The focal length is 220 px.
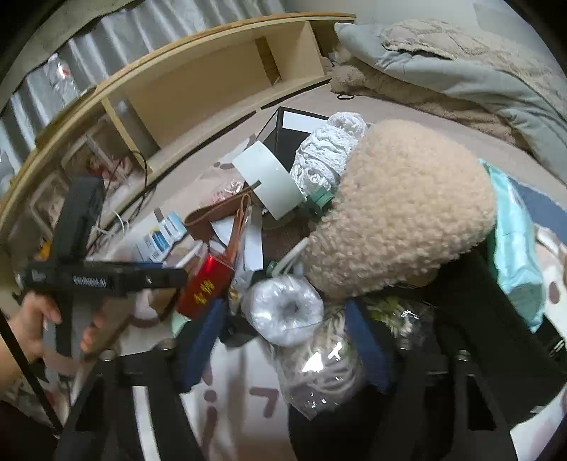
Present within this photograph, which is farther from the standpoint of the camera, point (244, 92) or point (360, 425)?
point (244, 92)

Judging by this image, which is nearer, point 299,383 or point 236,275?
point 299,383

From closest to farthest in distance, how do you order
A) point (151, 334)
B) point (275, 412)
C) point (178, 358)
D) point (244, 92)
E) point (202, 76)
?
point (178, 358) < point (275, 412) < point (151, 334) < point (202, 76) < point (244, 92)

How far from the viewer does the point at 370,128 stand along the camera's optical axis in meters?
0.119

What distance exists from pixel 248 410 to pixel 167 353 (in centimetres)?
11.0

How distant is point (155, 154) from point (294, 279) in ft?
2.422

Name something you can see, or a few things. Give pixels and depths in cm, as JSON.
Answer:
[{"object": "fleece hat", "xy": [400, 209], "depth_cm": 8.3}, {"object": "wrapped roll", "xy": [283, 309], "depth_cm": 11.9}]

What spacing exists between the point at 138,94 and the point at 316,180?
743 millimetres

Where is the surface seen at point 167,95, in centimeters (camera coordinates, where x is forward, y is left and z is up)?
(53.0, 39.9, 50.3)

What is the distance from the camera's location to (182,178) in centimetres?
40.9

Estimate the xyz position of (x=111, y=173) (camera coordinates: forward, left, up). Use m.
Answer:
(0.414, 0.452, 0.184)

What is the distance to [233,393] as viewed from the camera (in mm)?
144

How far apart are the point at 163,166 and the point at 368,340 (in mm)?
554

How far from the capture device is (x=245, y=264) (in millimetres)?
144

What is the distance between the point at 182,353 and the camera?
69 mm

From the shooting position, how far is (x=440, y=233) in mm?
75

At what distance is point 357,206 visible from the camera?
3.69 inches

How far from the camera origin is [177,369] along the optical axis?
62 mm
